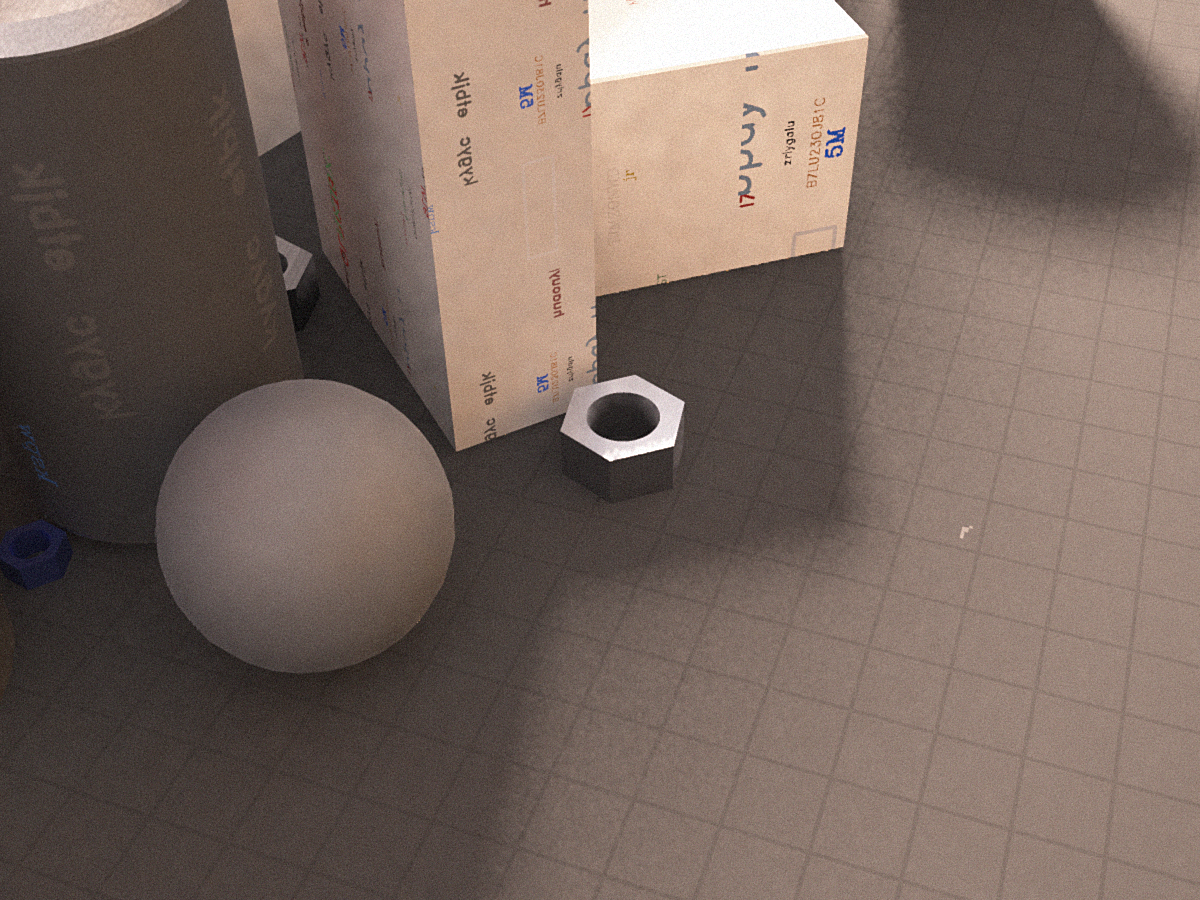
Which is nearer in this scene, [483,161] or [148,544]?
[483,161]

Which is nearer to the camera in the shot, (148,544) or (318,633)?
(318,633)

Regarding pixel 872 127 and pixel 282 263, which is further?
pixel 872 127

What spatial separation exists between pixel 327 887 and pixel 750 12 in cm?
23.0

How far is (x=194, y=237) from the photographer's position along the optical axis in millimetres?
269

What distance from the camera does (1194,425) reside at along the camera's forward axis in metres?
0.34

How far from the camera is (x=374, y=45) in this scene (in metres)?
0.28

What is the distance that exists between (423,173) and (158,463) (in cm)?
8.1

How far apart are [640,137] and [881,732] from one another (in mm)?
156

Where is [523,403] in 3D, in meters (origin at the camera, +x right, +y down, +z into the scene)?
(-0.018, -0.011, 0.334)

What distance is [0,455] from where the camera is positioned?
0.34m

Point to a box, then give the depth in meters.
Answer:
[719, 134], 0.354 meters

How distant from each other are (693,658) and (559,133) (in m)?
0.11

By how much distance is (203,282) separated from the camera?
275 mm

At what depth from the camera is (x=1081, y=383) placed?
13.72 inches

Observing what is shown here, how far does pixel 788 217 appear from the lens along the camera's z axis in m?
0.38

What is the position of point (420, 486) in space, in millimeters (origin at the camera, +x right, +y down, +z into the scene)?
(-33, 7, 264)

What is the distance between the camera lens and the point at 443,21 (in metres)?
0.26
